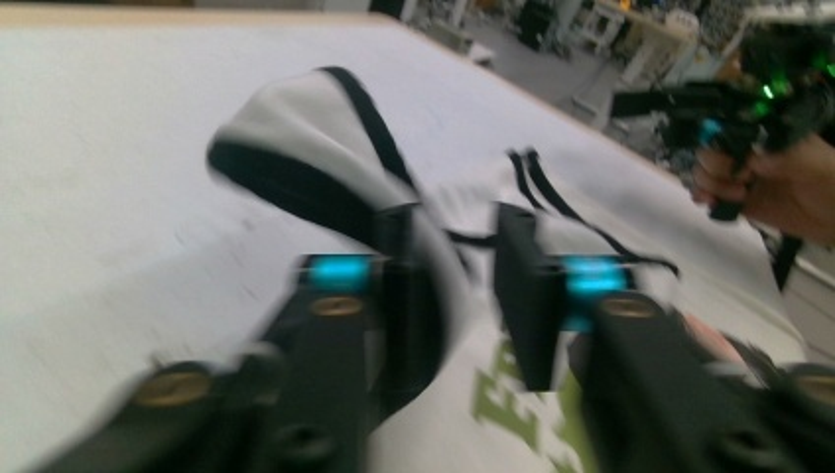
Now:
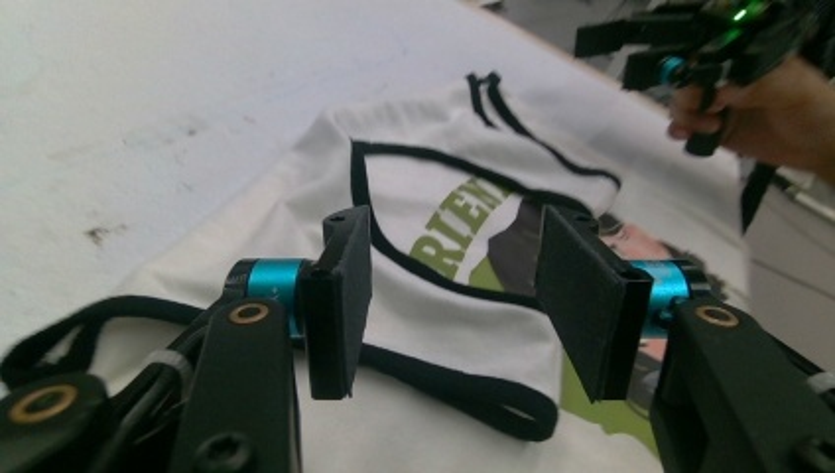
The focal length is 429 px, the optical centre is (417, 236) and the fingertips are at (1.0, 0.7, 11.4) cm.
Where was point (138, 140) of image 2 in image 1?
[193, 237]
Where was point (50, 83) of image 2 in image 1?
[96, 171]
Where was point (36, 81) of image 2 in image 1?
[82, 169]
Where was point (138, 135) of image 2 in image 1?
[192, 229]
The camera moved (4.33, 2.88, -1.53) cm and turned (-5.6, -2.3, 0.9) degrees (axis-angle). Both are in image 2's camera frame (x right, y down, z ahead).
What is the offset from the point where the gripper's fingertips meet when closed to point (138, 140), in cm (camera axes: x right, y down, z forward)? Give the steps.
Match in image 1: (193, 237)
Lens distortion: small
With the camera's turn undone = (193, 237) rotated by (5.6, 2.3, -0.9) degrees = (213, 199)
Shift in x = 213 − 138 = 75 px
Pixels from centre = 213 − 417 = -204 px
Depth = (focal length × move right − pixels from centre × move ahead) ÷ shift = (429 × 4.33 − (-204) × (-1.53)) ÷ 75 = (1857.57 − 312.12) ÷ 75 = 1545.45 ÷ 75 = 20.6 cm
Right of the camera ≈ -13.5 cm
Down from the camera ≈ -4.7 cm
From the fingertips = (right, down, depth) − fingertips = (-13.5, -4.7, 20.6) − (1.0, 0.7, 11.4) = (-14.5, -5.4, 9.2) cm
Between the fingers? no
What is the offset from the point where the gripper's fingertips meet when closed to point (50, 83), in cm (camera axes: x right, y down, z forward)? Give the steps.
Match in image 1: (96, 171)
Lens distortion: small
With the camera's turn undone = (96, 171) rotated by (5.6, 2.3, -0.9) degrees = (115, 135)
Shift in x = 115 − 50 = 65 px
Pixels from centre = 115 − 417 = -302 px
Depth = (focal length × move right − pixels from centre × move ahead) ÷ shift = (429 × 4.33 − (-302) × (-1.53)) ÷ 65 = (1857.57 − 462.06) ÷ 65 = 1395.51 ÷ 65 = 21.5 cm
Right of the camera ≈ -18.6 cm
Down from the camera ≈ -7.7 cm
From the fingertips = (right, down, depth) − fingertips = (-18.6, -7.7, 21.5) − (1.0, 0.7, 11.4) = (-19.6, -8.4, 10.1) cm
Between the fingers? no
